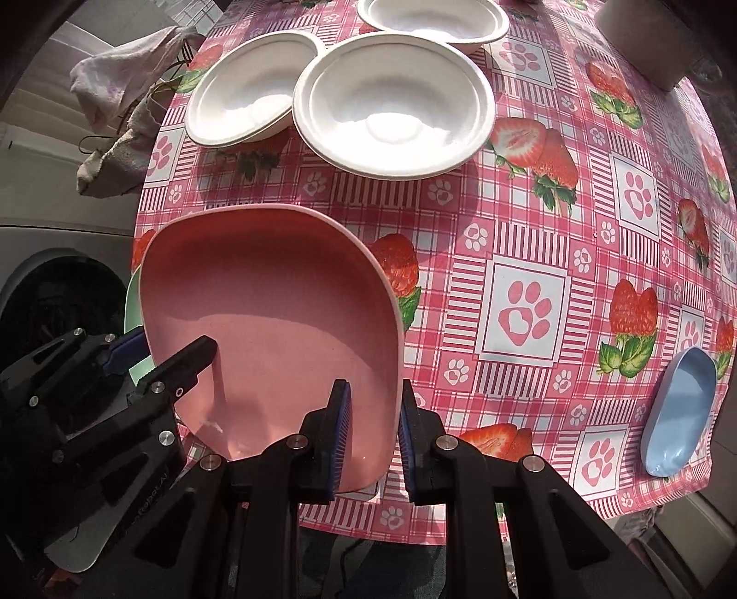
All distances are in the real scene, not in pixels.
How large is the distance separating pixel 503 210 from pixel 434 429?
200 millimetres

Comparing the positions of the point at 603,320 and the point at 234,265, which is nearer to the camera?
the point at 234,265

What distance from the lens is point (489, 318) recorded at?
233 millimetres

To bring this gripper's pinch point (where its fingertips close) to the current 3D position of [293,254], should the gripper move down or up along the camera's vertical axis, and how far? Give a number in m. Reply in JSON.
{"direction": "up", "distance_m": 0.065}

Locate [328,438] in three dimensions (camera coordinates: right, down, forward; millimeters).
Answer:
(-14, 42, 89)

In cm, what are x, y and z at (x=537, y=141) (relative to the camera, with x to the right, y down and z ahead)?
(15.7, -16.3, 19.9)

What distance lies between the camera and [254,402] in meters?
0.154

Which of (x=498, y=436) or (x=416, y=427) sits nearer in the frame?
(x=416, y=427)

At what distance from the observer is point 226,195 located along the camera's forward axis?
246 millimetres

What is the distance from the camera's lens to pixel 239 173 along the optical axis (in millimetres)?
240

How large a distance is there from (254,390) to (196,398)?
4.4 centimetres

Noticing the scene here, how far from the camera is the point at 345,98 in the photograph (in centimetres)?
17.2

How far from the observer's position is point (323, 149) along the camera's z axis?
165 mm

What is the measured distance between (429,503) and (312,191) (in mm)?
244

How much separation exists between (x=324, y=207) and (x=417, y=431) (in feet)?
0.670

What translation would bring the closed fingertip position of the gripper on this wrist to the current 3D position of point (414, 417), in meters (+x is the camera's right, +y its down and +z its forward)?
(0.015, 0.002, -0.029)

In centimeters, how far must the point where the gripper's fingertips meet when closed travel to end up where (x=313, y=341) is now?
4.0

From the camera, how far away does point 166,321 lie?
14.6cm

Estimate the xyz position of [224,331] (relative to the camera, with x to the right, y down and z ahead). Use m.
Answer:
(-0.085, 0.010, 0.149)

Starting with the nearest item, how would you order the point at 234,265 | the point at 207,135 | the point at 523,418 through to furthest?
1. the point at 234,265
2. the point at 207,135
3. the point at 523,418

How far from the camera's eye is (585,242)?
20.8 cm

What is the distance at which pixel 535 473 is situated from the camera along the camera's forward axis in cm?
6.6

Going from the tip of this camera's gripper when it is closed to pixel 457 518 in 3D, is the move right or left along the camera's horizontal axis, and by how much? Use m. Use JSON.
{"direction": "right", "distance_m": 0.020}

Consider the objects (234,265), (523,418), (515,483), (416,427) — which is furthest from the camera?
(523,418)

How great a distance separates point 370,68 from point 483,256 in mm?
183

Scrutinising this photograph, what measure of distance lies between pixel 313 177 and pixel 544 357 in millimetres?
272

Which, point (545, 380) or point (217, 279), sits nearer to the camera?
point (217, 279)
